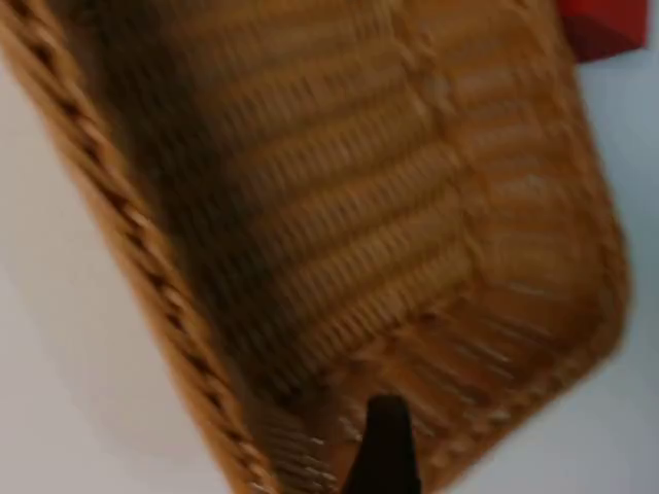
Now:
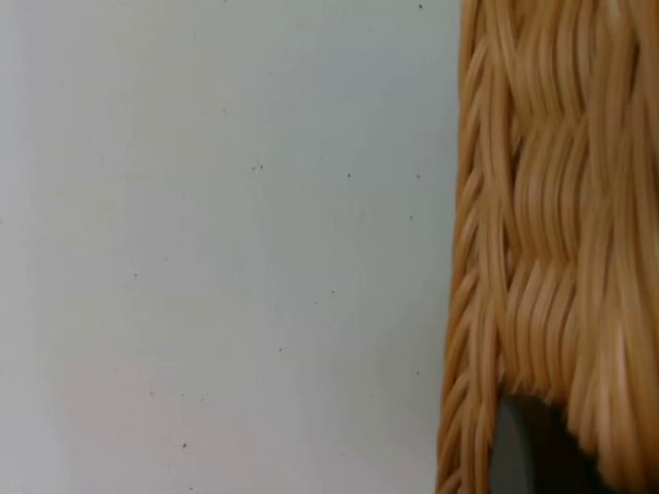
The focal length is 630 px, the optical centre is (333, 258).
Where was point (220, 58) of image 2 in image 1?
out of view
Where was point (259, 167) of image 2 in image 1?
out of view
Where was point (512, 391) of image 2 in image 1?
moved
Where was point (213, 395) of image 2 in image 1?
out of view
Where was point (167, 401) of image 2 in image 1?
out of view
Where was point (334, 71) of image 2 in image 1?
out of view
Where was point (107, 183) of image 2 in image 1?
out of view
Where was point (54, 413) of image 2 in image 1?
out of view
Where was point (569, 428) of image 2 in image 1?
on the gripper
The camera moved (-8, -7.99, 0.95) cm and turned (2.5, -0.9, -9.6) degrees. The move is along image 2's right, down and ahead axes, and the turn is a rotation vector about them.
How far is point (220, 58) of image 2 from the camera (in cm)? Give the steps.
Same point in image 1: out of view, so can't triangulate
Depth by eye ≈ 19.8 cm
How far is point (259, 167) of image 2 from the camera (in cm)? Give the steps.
Same point in image 1: out of view, so can't triangulate
Depth by eye ≈ 20.7 cm
